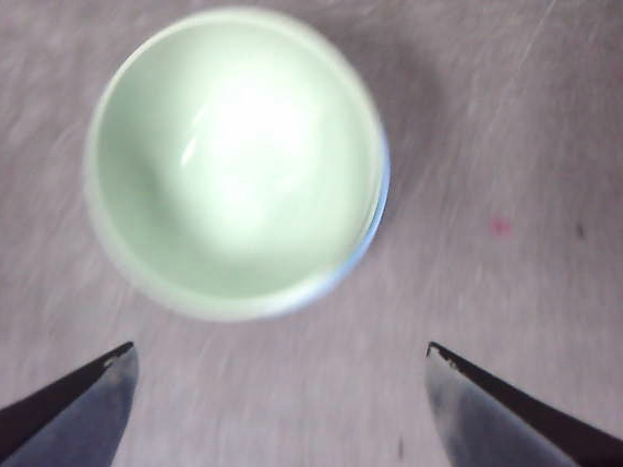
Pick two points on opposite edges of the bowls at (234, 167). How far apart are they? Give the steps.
Actual size ≈ 14.0 cm
Opposite edges: (151, 37), (318, 297)
Size in the image = sqrt((318 - 151)^2 + (297 - 37)^2) = 309 px
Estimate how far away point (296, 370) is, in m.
0.286
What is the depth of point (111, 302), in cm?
33.1
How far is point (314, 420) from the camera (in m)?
0.280
